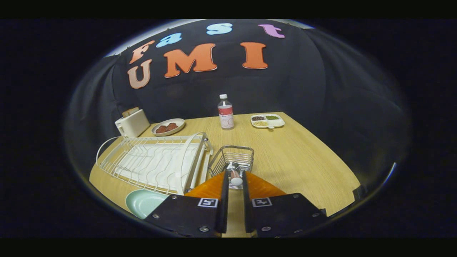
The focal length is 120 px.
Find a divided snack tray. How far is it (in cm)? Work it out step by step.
Location: (267, 120)
Endpoints: (250, 121), (284, 121)
Apparent size = 284 - 250 = 34 px
Real size: about 16.0 cm
Distance = focal length * real size / apparent size = 120 * 16.0 / 34 = 56.5 cm
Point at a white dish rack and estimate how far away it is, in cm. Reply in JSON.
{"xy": [157, 162], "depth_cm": 31.7}
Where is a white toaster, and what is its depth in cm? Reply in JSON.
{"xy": [132, 123], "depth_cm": 45.2}
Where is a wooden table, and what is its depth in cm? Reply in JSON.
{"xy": [296, 157], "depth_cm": 30.2}
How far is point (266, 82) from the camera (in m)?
0.614
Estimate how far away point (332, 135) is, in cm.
78.3
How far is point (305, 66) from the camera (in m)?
0.538
